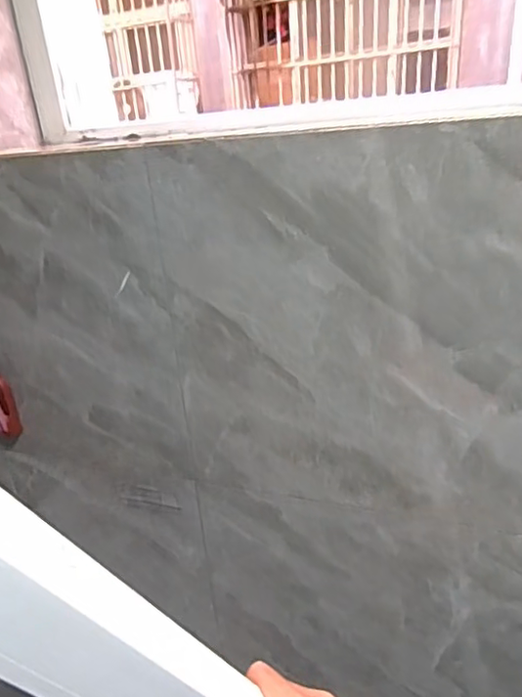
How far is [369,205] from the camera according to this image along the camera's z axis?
21.70 inches

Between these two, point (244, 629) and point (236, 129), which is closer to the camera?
point (236, 129)

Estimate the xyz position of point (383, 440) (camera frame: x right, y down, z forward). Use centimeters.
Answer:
(13.2, 10.6, 62.9)

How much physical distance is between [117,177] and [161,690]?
1.672 ft

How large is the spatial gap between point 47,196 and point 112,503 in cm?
42.2

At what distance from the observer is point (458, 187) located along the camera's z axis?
0.520m

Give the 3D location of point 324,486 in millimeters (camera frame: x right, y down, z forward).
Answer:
(74, 171, 680)

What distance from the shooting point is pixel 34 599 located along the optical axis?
223 mm

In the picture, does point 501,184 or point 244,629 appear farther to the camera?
point 244,629

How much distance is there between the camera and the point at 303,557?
28.81 inches

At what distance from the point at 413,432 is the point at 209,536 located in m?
0.331

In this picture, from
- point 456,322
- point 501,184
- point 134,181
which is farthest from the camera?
point 134,181

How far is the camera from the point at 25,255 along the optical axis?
0.716 meters

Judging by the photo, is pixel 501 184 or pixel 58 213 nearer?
pixel 501 184

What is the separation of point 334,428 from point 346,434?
0.048 feet

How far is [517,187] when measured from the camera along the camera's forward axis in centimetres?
50.6

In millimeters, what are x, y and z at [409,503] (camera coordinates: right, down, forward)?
(167, 182, 647)

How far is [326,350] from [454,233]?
0.167 meters

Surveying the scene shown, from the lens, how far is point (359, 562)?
0.701 m

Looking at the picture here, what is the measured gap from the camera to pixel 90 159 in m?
0.638

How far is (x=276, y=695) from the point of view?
363 millimetres

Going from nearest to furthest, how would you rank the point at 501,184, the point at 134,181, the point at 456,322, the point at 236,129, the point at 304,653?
the point at 501,184 < the point at 456,322 < the point at 134,181 < the point at 236,129 < the point at 304,653

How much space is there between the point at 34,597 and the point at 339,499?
0.499 m
